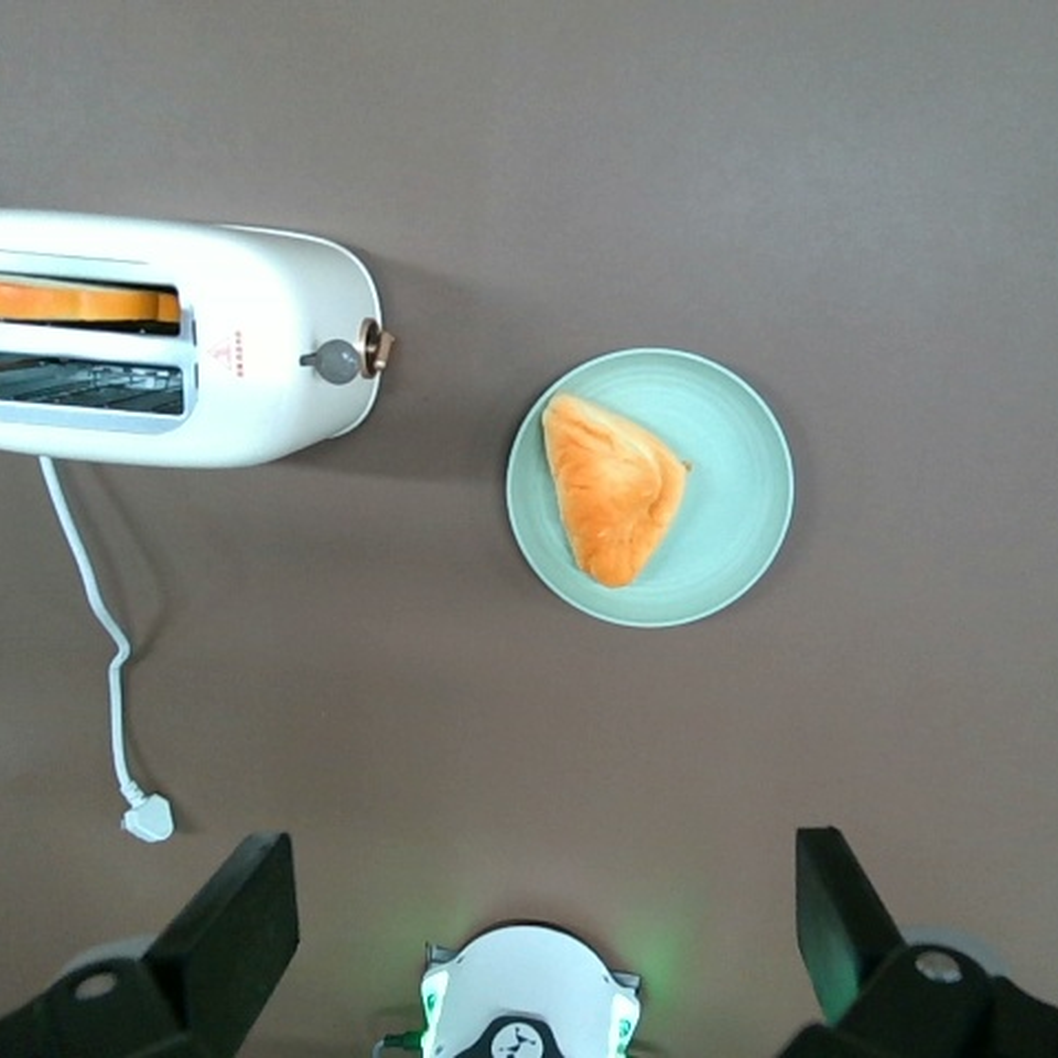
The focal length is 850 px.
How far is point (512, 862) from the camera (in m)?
0.70
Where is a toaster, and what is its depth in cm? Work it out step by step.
Location: (252, 358)
Endpoints: (129, 461), (147, 222)
Span in pixels = √((147 − 129)² + (461 − 222)²) = 240 px
Real span ≈ 12.7 cm
Distance = focal length × real span / span in pixels = 850 × 12.7 / 240 = 45.0 cm
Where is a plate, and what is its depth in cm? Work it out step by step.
Location: (693, 402)
Endpoints: (508, 488), (792, 488)
Span in pixels = 792 − 508 = 284 px
Real span ≈ 20.0 cm
Distance = focal length × real span / span in pixels = 850 × 20.0 / 284 = 59.9 cm
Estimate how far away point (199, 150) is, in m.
0.57
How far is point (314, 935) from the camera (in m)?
0.73
